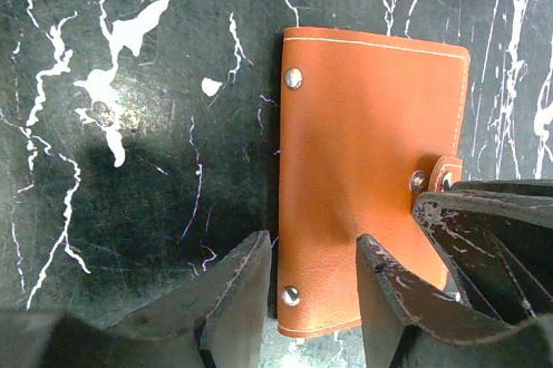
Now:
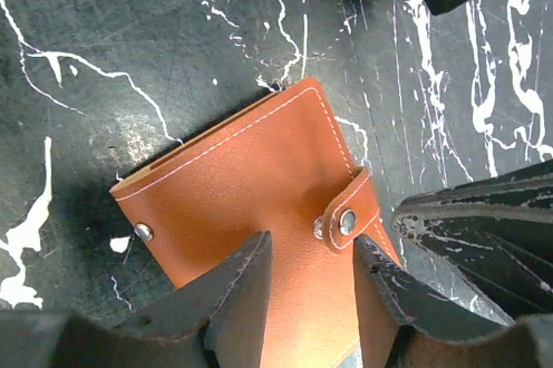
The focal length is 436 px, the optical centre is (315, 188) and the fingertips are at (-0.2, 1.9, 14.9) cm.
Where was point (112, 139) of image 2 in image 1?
out of view
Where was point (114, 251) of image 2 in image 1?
[203, 91]
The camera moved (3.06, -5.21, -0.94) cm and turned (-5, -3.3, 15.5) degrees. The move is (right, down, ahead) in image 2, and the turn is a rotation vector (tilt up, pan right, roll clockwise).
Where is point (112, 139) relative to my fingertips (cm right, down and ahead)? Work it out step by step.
Match in image 1: out of view, so can't triangulate
Depth ~ 13.7 cm
Right of the camera = (x - centre x) * depth / focal length = (112 - 315) * 13.7 / 436 = -6.4 cm
Down from the camera = (y - centre y) * depth / focal length = (139 - 188) * 13.7 / 436 = -1.5 cm
From the fingertips = (right, down, depth) - fingertips = (-6.4, -1.5, 13.7) - (-0.2, 1.9, 14.9) = (-6.2, -3.4, -1.2) cm
If I closed now, would that point be between the fingertips? no
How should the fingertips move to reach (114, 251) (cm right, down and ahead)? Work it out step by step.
Match in image 1: (203, 91)
Lens distortion: small
With the camera's turn undone = (203, 91) rotated by (5, 3.3, -15.5) degrees = (200, 83)
Parallax in y = 83 - 251 = -168 px
Pixels from centre = 83 - 188 = -105 px
Depth = (focal length * move down - pixels from centre * move ahead) / parallax = (436 * (-5.21) - (-105) * (-0.94)) / (-168) = (-2271.56 - 98.7) / (-168) = -2370.26 / (-168) = 14.1 cm
Right of the camera = (x - centre x) * depth / focal length = (114 - 315) * 14.1 / 436 = -6.5 cm
Down from the camera = (y - centre y) * depth / focal length = (251 - 188) * 14.1 / 436 = 2.0 cm
From the fingertips = (right, down, depth) - fingertips = (-6.5, 2.0, 14.1) - (-0.2, 1.9, 14.9) = (-6.3, 0.1, -0.8) cm
If I closed now, would that point be between the fingertips? no
